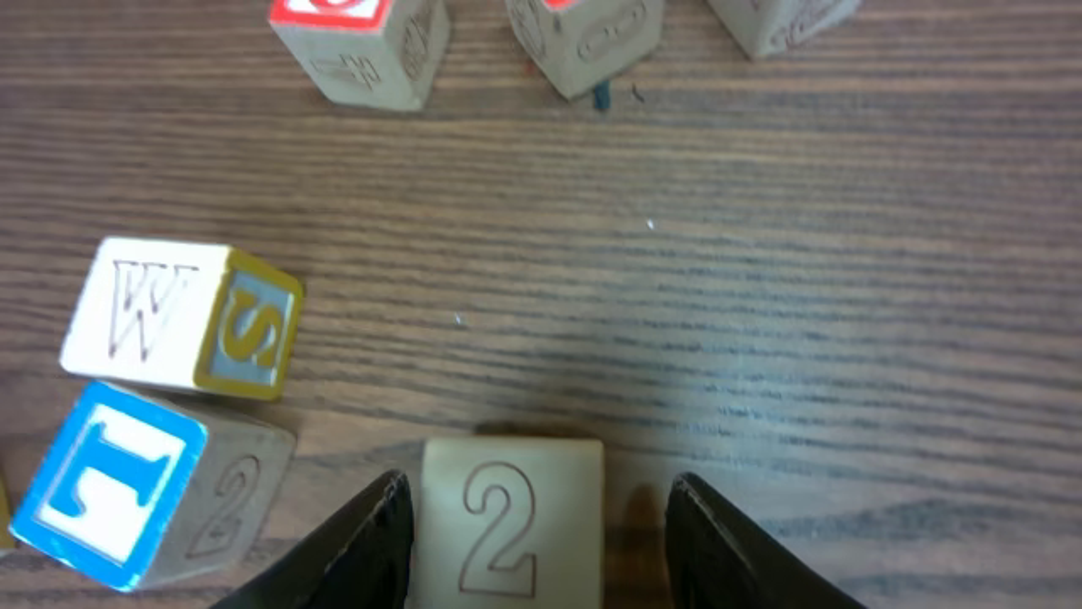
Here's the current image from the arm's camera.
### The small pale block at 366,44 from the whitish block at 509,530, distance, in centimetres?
11.2

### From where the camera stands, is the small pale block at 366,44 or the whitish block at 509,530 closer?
whitish block

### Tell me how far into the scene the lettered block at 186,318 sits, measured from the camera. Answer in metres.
0.107

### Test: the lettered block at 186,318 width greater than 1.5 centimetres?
Yes

